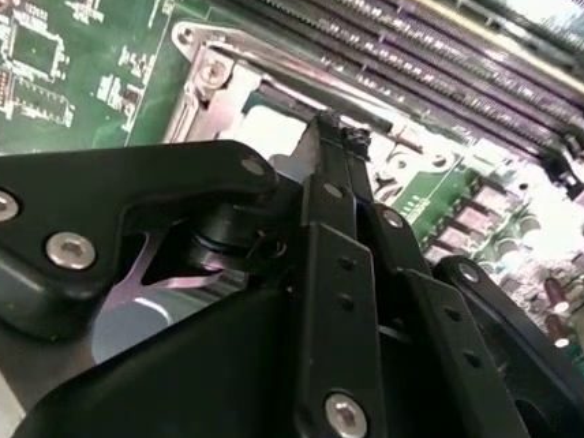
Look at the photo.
the spot at <455, 221> z-depth: 196 mm
proximity winner the spot at <221, 381> vs the spot at <393, 19>: the spot at <221, 381>
estimated depth of the spot at <279, 240>: 110 mm
the spot at <524, 405> range from camera: 100 mm
real distance the spot at <468, 37> to the spot at <455, 221>: 67 mm
the spot at <468, 37> depth from viewpoint: 156 mm
